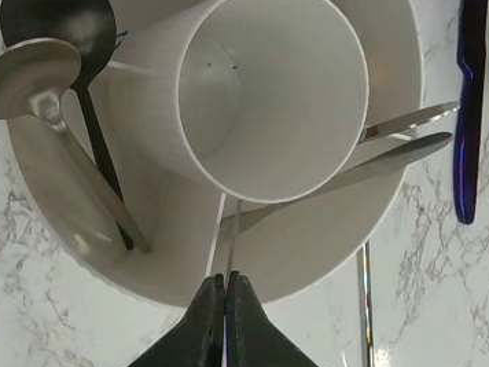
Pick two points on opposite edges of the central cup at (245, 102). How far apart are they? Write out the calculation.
Actual size ≈ 6.0 cm
Endpoints: (203, 3), (286, 200)
Size in pixels = √((286 − 203)² + (200 − 3)²) = 214 px
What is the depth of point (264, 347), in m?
0.09
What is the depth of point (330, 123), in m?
0.18
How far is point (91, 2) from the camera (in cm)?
14.6
